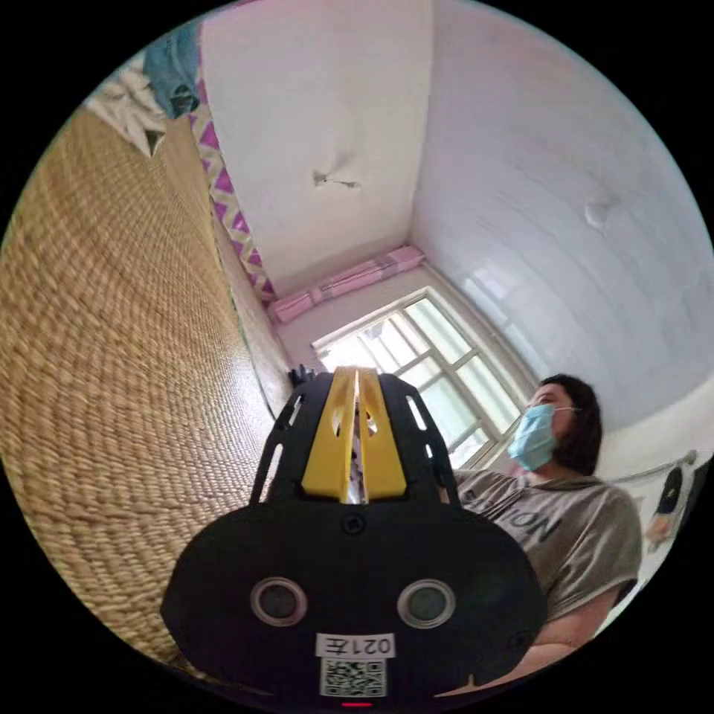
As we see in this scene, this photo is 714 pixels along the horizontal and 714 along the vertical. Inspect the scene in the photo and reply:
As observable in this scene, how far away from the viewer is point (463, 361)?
3.311 m

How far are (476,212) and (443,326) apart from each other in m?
2.004

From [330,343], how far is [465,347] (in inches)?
92.77

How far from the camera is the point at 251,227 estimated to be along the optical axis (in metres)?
2.004

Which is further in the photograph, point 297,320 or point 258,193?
point 297,320

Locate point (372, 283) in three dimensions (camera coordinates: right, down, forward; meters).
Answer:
(0.238, -1.414, 3.556)

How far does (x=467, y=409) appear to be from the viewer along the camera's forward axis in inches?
121.87

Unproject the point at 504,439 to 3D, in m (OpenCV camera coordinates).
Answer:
(2.419, 1.271, 2.862)

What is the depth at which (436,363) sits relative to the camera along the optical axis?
333.3 centimetres

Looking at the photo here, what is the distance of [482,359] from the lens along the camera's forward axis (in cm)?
335.0

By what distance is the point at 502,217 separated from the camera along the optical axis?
78.92 inches

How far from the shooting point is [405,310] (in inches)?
141.89

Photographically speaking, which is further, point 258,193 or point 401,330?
point 401,330

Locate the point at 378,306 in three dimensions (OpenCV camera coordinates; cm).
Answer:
(31.1, -95.8, 340.8)

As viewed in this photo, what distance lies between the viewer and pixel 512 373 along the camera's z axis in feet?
10.073

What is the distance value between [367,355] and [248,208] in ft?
8.590

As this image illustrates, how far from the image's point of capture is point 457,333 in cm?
354.5

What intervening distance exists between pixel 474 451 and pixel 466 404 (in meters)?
0.779

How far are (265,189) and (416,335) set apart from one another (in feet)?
10.023

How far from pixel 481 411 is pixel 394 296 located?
7.981 ft
